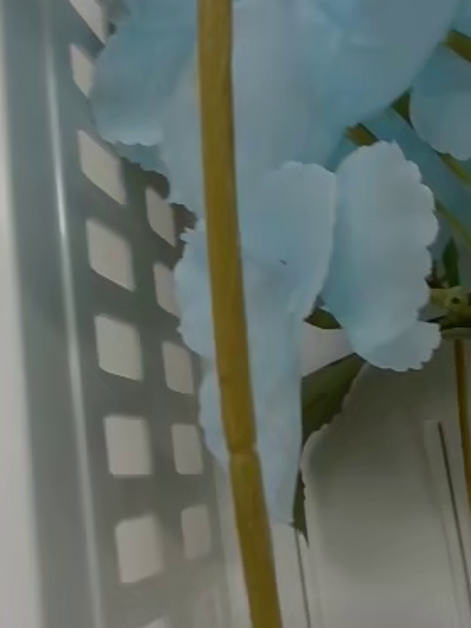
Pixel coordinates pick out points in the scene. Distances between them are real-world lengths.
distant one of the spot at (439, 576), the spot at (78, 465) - the spot at (439, 576)
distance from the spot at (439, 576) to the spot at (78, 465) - 12.5 centimeters
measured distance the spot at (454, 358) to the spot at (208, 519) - 9.7 centimeters
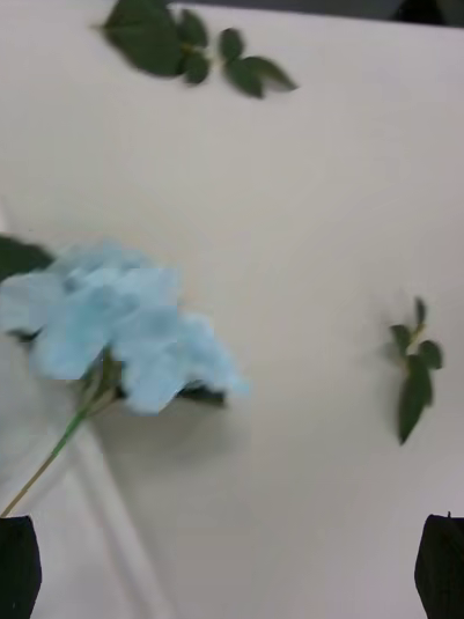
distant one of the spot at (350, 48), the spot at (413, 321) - the spot at (350, 48)
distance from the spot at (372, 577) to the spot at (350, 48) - 65.6 centimeters
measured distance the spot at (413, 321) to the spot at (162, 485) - 34.6 centimeters
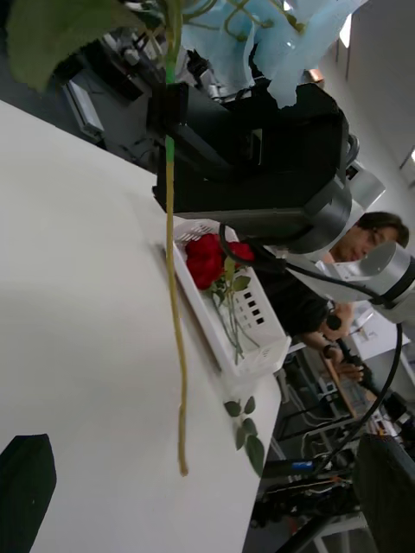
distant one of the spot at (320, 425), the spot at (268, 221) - the spot at (320, 425)
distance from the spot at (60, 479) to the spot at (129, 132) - 343.6 centimeters
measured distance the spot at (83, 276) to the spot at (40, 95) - 221.3 centimeters
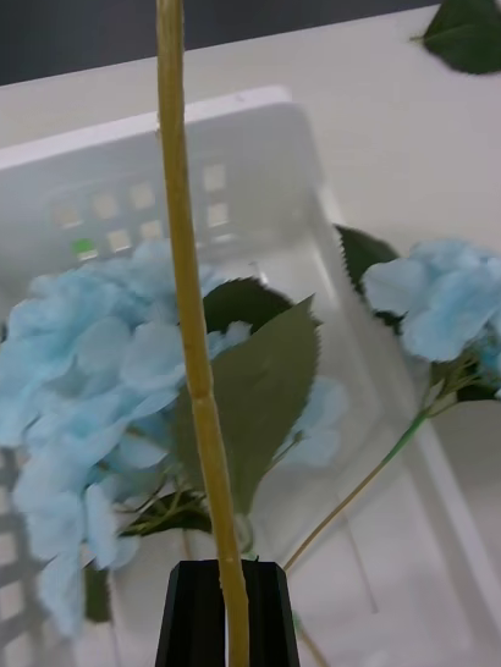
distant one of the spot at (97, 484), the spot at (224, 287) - the spot at (224, 287)
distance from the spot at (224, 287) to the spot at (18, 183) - 13.6 centimeters
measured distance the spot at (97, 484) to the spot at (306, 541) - 15.7 centimeters
